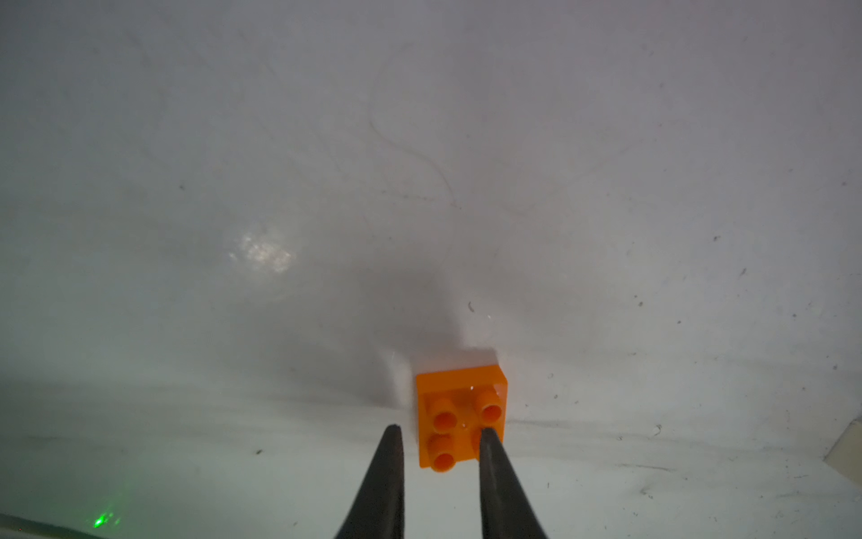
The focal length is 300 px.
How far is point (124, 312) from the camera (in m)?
0.079
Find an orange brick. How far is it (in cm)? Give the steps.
Pixel: (462, 397)
Edges: (418, 420), (504, 417)
Apparent size = √((504 - 418)² + (420 - 417)²) = 86 px
True size ≈ 2.9 cm
Depth = focal length × true size / apparent size = 300 × 2.9 / 86 = 10.1 cm
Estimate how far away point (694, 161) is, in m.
0.100
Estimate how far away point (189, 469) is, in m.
0.098
